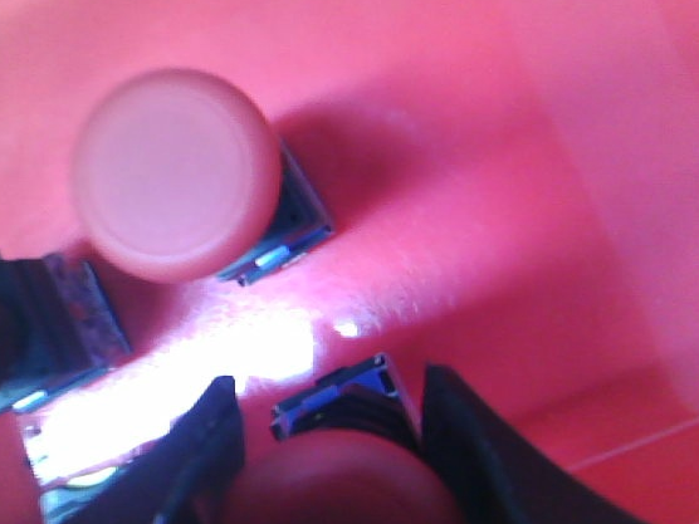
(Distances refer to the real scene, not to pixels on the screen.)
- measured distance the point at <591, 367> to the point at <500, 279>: 3.4 cm
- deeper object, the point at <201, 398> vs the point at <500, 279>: The point at <500, 279>
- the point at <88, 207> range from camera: 10.8 cm
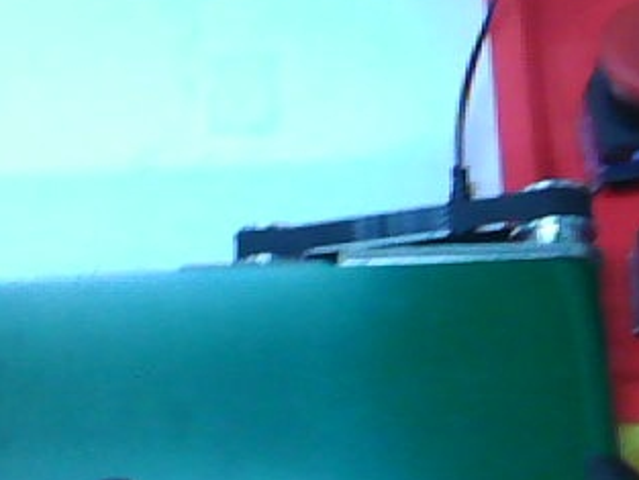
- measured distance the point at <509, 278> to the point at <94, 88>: 21.1 cm
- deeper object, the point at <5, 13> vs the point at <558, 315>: The point at <5, 13>
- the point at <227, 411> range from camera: 29.0 cm
